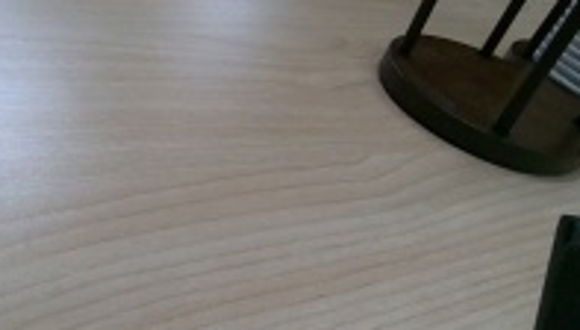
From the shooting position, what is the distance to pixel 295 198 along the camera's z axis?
225mm

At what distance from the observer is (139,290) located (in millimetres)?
164

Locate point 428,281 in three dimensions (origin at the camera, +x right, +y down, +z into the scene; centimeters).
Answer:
(4.3, 3.8, 21.6)

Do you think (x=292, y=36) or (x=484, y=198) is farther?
(x=292, y=36)

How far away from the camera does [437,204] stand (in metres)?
0.26

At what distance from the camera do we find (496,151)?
0.994ft

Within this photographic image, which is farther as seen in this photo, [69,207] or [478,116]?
[478,116]

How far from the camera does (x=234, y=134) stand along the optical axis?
24.5 centimetres

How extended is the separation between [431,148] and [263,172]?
0.10 m

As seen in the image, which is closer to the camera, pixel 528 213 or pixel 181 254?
pixel 181 254

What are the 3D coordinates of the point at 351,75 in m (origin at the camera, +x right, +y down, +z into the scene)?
(0.028, -0.043, 0.332)

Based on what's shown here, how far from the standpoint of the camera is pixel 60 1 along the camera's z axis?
0.28m

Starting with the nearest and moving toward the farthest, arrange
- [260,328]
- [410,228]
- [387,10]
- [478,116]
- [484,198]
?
[260,328], [410,228], [484,198], [478,116], [387,10]

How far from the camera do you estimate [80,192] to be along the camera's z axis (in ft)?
0.61

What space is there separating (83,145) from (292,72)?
13.0 cm

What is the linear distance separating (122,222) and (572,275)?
125mm

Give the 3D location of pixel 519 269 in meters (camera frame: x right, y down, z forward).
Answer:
(0.079, 0.038, 0.243)

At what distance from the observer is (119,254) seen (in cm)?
17.1

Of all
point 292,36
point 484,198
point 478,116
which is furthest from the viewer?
point 292,36

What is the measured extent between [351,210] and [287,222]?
30 millimetres

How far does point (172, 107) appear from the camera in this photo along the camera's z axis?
0.801 feet

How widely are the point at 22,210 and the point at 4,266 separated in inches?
0.89
